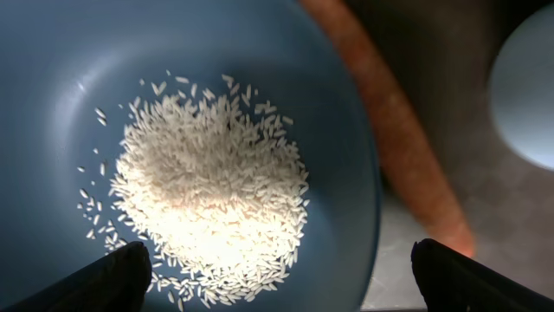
Find the left/right offset of the dark-blue bowl at pixel (83, 47) relative to the tips of the gripper. No need to be exact. For the dark-blue bowl at pixel (83, 47): 10 centimeters to the left.
How far is the dark-blue bowl at pixel (83, 47) displaced vertically from the end effector's aim, in the end effector frame? No need to be exact. Moving 6 centimeters up aligns it.
